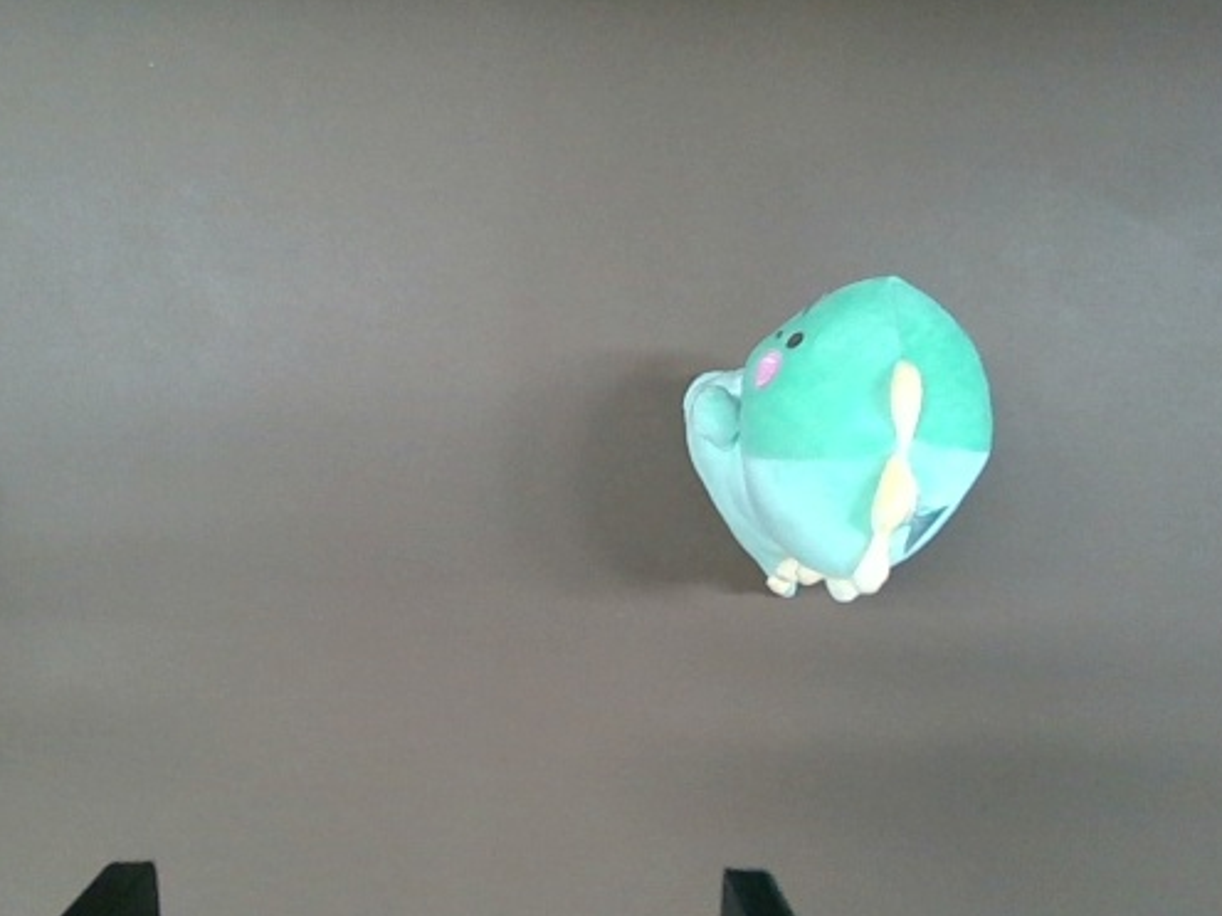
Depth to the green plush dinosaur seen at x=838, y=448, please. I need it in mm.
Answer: ~390 mm.
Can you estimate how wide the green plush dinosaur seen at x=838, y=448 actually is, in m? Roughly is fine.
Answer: ~0.11 m.
